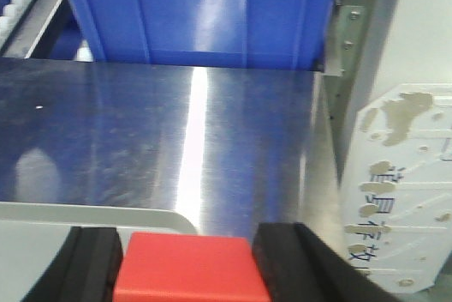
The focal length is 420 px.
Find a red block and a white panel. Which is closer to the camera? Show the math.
Red block: pixel (191, 299), depth ≈ 9.1 cm
White panel: pixel (405, 179), depth ≈ 91.0 cm
Comparison: 9.1 < 91.0
Answer: red block
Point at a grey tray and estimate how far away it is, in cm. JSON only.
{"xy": [41, 214], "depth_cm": 38.2}
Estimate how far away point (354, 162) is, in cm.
91.0
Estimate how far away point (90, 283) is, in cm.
8.9
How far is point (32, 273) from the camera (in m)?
0.348
